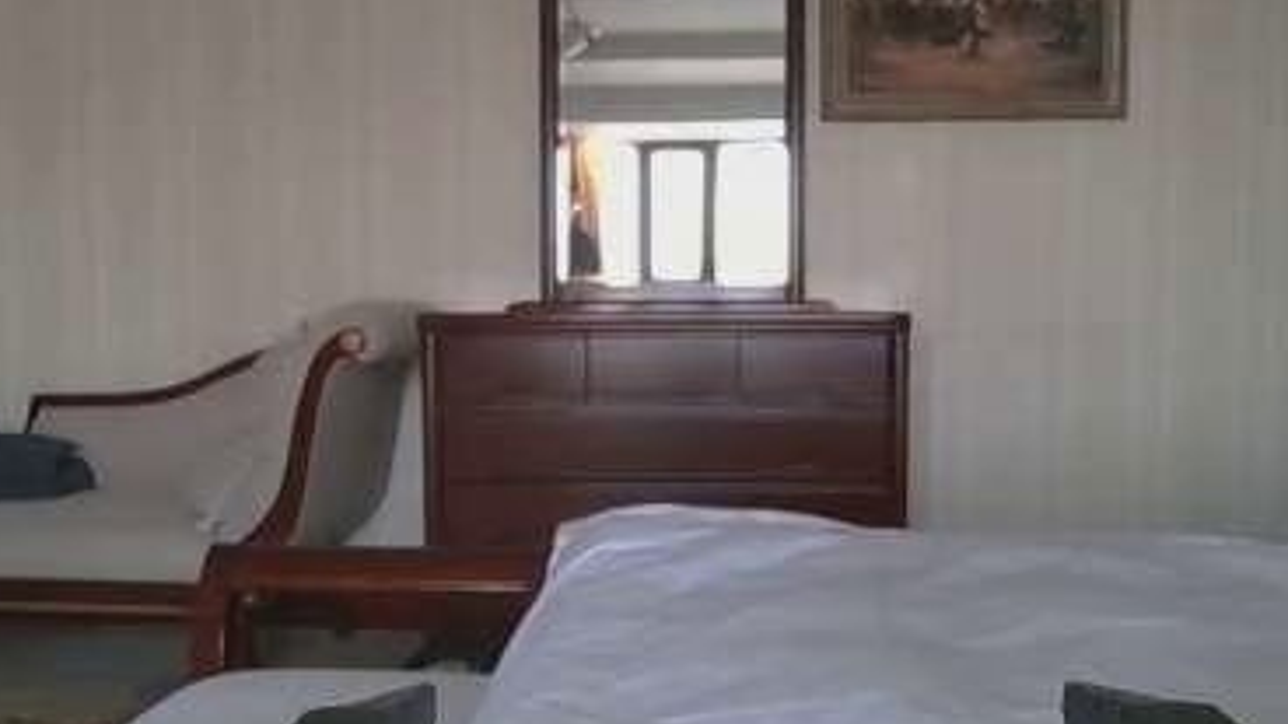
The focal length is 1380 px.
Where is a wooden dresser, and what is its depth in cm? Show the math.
Position in the image: (558, 410)
Edge pixels: (428, 426), (904, 426)
Size in pixels = 904 - 428 = 476 px
Actual size ≈ 110.5 cm
Distance from the camera = focal length × actual size / size in pixels = 1380 × 110.5 / 476 = 320.4 cm
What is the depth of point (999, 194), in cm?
358.6
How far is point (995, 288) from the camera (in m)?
3.605
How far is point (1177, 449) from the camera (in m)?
3.610
